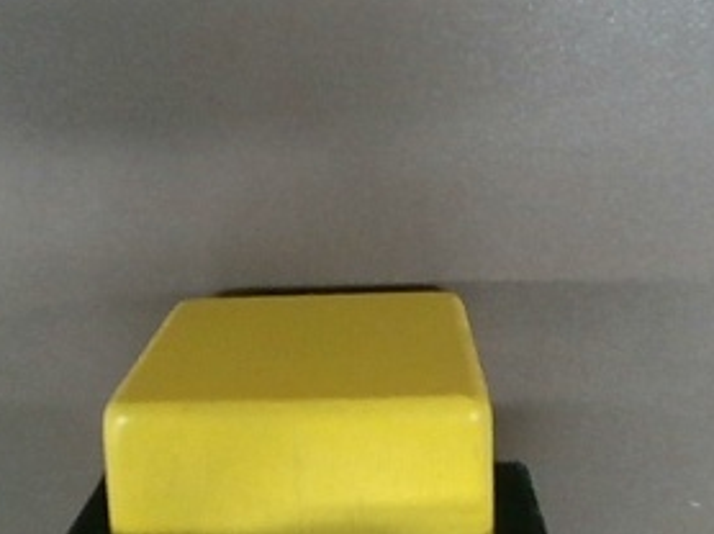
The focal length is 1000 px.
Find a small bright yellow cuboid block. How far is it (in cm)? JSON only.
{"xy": [299, 440], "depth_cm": 12.4}
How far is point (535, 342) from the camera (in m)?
0.174
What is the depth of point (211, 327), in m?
0.154
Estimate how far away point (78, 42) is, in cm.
16.7
